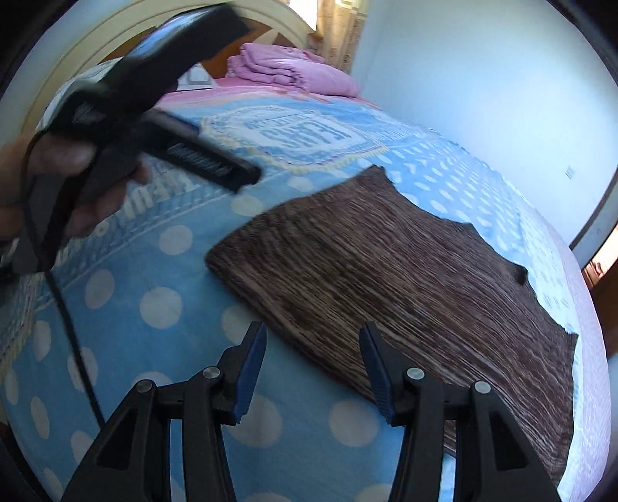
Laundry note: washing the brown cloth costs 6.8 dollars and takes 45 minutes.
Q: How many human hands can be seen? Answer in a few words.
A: One hand.
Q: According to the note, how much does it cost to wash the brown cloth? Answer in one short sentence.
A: Washing the brown cloth costs 6.8 dollars.
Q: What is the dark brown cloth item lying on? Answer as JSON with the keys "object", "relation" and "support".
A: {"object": "dark brown cloth item", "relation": "on", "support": "blue bedding with pale dots"}
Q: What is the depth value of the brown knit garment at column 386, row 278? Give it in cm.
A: around 17.5 cm
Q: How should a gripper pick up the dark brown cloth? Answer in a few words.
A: Pinch an edge and lift gently.
